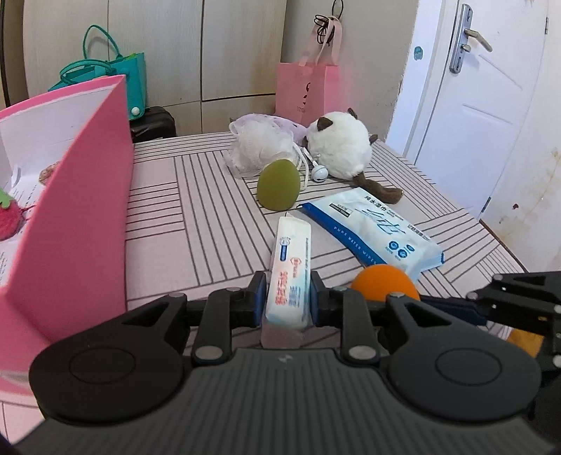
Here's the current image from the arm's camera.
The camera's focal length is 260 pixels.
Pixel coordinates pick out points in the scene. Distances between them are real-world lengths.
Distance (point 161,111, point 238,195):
730 millimetres
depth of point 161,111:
781 millimetres
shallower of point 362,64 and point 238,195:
point 238,195
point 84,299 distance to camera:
84 millimetres
